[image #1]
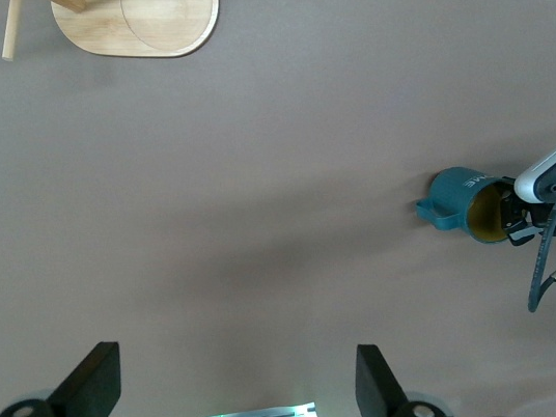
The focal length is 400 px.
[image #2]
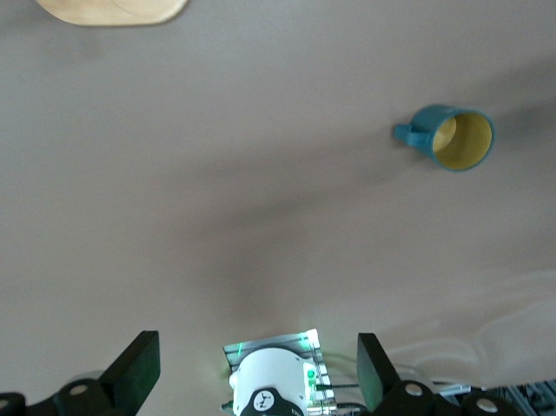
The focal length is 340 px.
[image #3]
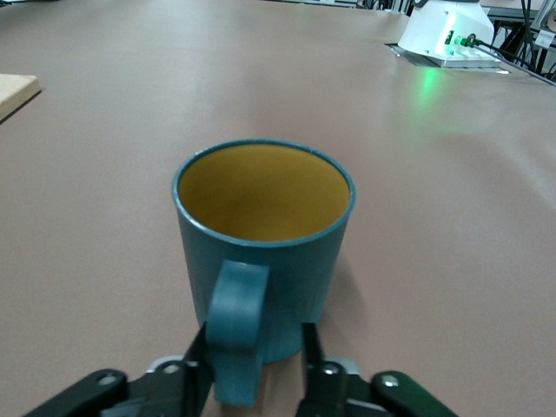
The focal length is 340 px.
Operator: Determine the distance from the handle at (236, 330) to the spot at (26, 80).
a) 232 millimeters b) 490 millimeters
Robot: b
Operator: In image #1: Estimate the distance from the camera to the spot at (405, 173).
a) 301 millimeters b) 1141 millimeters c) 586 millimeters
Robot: c
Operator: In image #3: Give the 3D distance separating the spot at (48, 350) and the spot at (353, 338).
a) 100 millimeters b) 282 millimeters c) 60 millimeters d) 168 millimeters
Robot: d
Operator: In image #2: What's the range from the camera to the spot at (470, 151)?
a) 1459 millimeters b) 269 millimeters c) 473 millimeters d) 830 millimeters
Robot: c
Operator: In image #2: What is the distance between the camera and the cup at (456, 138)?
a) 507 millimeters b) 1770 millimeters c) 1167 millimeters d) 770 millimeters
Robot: a
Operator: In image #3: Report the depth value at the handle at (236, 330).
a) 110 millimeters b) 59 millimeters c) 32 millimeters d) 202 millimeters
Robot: a
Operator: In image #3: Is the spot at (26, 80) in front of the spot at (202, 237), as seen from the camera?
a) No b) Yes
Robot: a
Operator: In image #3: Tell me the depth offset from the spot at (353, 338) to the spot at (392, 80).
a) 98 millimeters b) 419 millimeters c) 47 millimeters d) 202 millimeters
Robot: b
